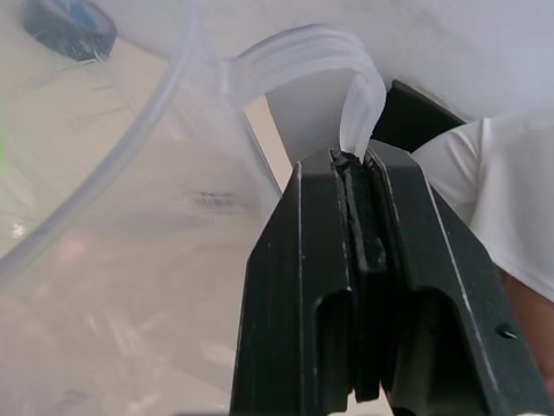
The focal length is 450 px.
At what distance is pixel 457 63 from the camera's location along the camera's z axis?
32.06 inches

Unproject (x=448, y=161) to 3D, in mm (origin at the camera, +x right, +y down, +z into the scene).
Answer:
(275, -75, 700)

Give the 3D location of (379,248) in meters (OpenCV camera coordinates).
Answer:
(0.015, 0.006, 0.065)

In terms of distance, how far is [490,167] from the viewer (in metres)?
0.64

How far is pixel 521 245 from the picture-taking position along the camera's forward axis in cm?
58.9

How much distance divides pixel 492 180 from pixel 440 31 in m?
0.31

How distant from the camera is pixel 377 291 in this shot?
6.4 centimetres

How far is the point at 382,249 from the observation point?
6.5 cm

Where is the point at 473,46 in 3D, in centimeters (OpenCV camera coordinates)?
(36.6, -30.1, 79.2)

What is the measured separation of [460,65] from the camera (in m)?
0.82

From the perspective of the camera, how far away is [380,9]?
726 mm

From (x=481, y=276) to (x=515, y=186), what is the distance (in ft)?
2.08

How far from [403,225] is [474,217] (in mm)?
642

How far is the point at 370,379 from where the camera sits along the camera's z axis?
6.9 centimetres

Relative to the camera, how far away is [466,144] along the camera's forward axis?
0.69 meters
